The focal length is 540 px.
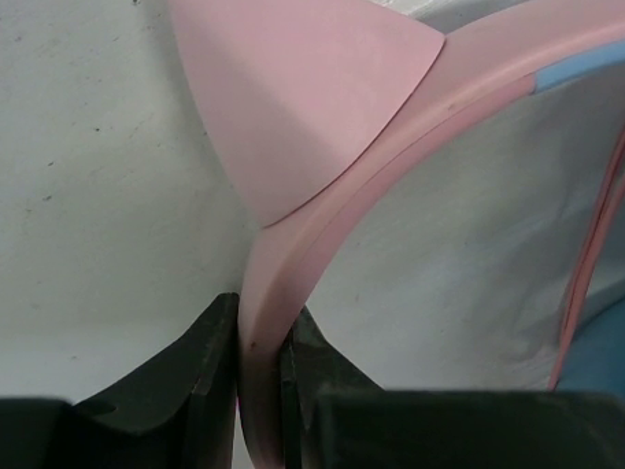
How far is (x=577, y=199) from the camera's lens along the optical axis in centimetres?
15.7

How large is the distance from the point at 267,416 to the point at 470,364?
0.304ft

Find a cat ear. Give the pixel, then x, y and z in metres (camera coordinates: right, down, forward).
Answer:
(291, 104), at (-0.004, -0.024, 0.098)

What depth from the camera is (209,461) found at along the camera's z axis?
0.08 m

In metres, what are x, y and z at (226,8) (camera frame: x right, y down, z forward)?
(-0.016, -0.042, 0.100)

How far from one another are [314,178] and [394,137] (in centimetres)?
1.7

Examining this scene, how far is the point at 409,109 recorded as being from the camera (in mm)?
95

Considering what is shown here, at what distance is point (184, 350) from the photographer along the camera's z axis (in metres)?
0.10

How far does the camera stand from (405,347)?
173 mm

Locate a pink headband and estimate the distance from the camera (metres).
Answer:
[387,132], 0.096 metres

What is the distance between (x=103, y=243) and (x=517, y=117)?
0.359ft

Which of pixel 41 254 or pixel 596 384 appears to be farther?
pixel 596 384

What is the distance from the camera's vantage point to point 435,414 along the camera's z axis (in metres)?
0.03

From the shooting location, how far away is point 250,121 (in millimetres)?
104

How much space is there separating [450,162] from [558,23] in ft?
0.17

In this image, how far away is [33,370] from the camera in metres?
0.15

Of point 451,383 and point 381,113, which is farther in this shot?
point 451,383

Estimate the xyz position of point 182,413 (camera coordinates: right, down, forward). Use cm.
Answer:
(-1.7, 2.3, 6.9)

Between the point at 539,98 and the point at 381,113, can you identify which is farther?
the point at 539,98
